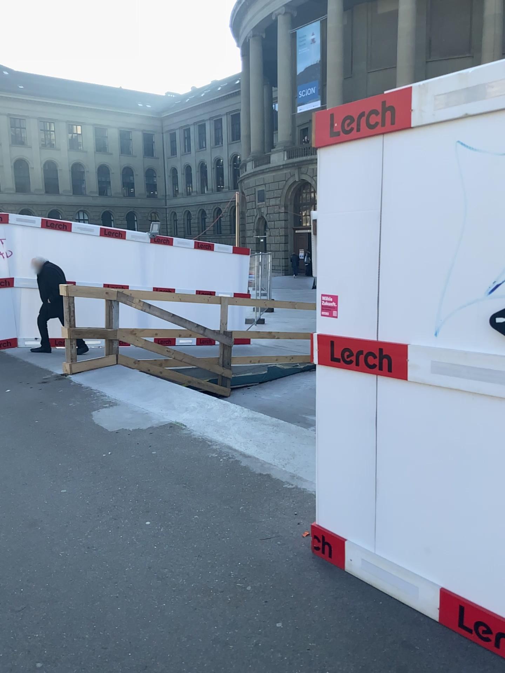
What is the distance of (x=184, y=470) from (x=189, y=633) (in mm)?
1600

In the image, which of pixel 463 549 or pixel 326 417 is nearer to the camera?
pixel 463 549

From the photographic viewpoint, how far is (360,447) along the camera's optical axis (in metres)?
2.51

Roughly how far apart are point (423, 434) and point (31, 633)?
70.1 inches

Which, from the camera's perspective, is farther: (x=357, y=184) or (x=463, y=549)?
(x=357, y=184)

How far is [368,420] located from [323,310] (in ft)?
1.77

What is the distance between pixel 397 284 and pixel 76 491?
243 centimetres

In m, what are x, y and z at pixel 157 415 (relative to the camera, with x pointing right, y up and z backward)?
(-0.83, -0.76, -4.91)

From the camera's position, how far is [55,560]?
2.78 metres

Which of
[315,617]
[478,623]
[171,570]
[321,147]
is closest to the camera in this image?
[478,623]

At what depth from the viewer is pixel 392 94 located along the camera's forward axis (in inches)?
84.6

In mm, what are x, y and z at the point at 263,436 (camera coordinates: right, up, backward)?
(92, -847, -4391)

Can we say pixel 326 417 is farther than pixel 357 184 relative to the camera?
Yes

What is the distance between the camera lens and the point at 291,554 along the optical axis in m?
2.76

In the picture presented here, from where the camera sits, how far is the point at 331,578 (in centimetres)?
256

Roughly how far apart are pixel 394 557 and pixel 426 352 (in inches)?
36.8

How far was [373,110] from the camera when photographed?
2242mm

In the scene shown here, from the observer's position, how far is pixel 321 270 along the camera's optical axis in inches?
101

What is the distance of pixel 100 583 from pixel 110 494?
3.03 feet

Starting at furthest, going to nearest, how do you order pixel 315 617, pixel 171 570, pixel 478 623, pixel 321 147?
pixel 171 570, pixel 321 147, pixel 315 617, pixel 478 623

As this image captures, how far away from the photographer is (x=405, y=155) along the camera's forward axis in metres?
2.19

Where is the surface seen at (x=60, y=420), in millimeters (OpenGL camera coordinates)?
(-1660, -796, -4840)

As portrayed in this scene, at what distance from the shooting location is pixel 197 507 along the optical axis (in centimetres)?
327
